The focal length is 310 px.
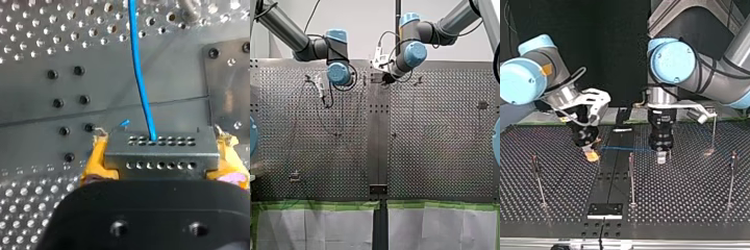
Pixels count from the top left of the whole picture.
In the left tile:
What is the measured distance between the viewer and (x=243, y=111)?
29.0 centimetres

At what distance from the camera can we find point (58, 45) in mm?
339

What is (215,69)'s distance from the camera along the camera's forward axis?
0.954 ft

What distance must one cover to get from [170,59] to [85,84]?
0.309 feet

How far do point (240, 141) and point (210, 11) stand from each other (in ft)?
0.414

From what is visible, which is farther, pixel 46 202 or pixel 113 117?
pixel 46 202

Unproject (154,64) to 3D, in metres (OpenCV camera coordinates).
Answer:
(0.030, -0.061, 0.312)

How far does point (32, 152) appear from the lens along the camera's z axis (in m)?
0.373

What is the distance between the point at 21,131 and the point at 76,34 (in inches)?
5.02

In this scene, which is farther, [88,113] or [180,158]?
[88,113]

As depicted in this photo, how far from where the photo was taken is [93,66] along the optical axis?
0.332 meters

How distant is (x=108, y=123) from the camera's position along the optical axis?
338mm

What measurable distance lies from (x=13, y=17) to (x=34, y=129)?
12.2 centimetres

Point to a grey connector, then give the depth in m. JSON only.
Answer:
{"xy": [159, 148], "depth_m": 0.120}

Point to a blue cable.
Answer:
[138, 68]

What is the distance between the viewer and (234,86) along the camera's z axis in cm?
28.8

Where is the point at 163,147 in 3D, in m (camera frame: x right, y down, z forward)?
(0.015, 0.009, 0.120)

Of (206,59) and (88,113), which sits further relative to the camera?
(88,113)

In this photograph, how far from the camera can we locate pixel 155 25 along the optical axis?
12.02 inches
